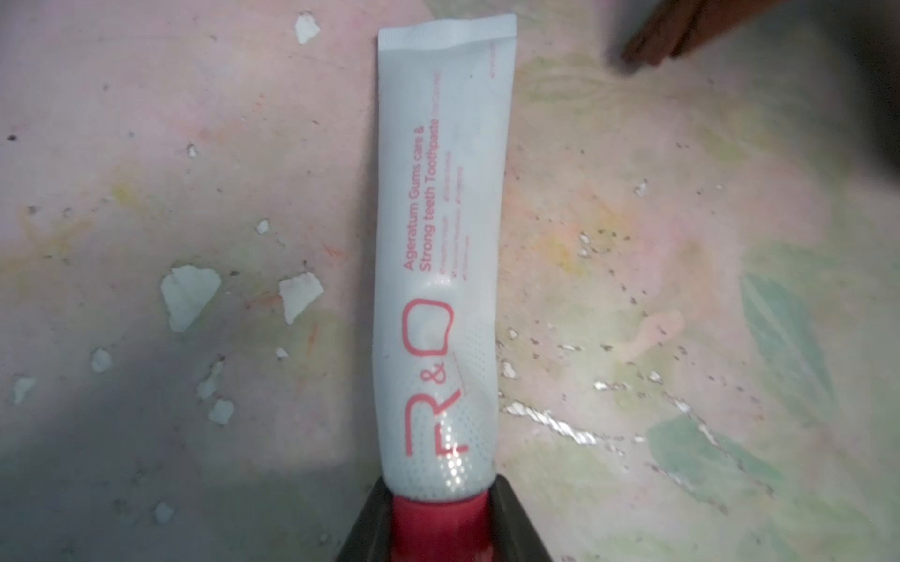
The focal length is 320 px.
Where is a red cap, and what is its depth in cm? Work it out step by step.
Position in the image: (436, 531)
Edge pixels: (392, 526), (490, 526)
Size in pixels = 490 − 392 = 98 px
Real size ≈ 2.4 cm
Depth = focal length × real size / size in pixels = 320 × 2.4 / 98 = 7.8 cm
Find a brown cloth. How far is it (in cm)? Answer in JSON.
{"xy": [682, 24], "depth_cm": 10.6}
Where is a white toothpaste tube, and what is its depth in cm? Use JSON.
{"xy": [448, 61], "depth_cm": 10.9}
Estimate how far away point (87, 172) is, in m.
0.10
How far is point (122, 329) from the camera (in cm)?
9.9
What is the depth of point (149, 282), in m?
0.10
